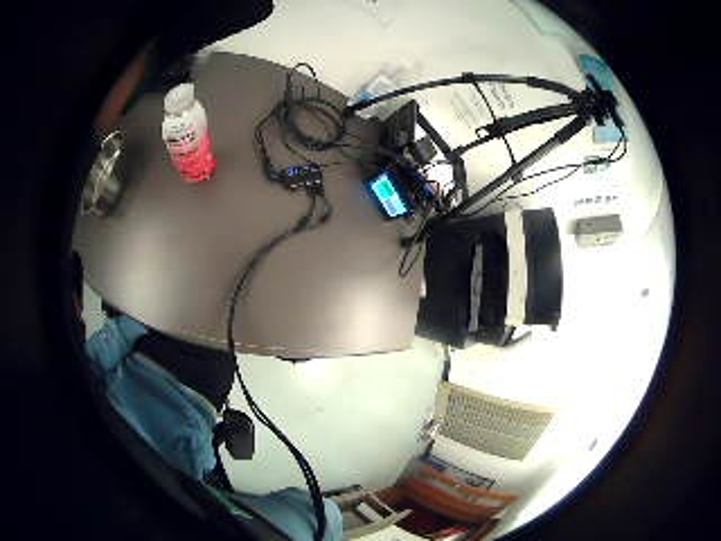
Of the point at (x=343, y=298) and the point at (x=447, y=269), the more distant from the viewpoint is the point at (x=447, y=269).
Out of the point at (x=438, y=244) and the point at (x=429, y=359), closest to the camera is the point at (x=438, y=244).
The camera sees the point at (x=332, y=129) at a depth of 38 centimeters.
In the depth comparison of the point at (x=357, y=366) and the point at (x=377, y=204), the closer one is the point at (x=377, y=204).
